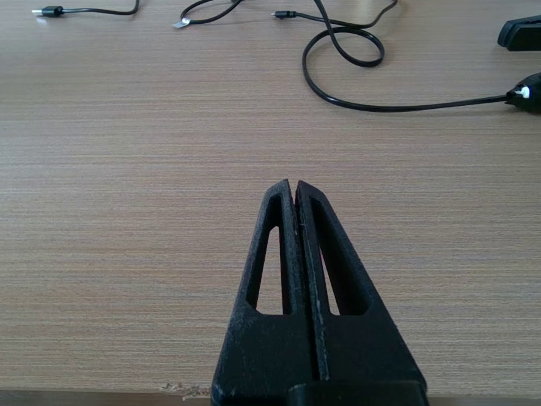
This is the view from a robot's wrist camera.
Which has the lower depth value, the surface at column 387, row 395 or the surface at column 145, row 291? Answer in a sentence.
The surface at column 387, row 395 is nearer.
The surface at column 145, row 291 is how far from the surface at column 387, row 395? Measure in cm. Tell me briefly.
Just about 17.9cm.
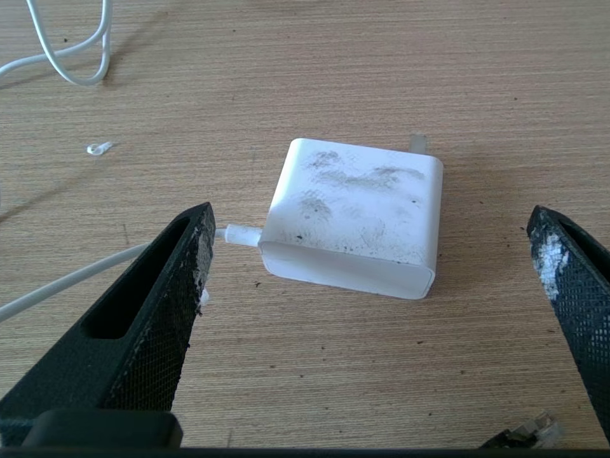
Which has the lower depth value, the surface at column 345, row 282 or the surface at column 453, row 130? Answer in a sentence.
The surface at column 345, row 282 is nearer.
The surface at column 345, row 282 is how far from the surface at column 453, row 130? Measure in cm. Tell me briefly.
Just about 8.4cm.
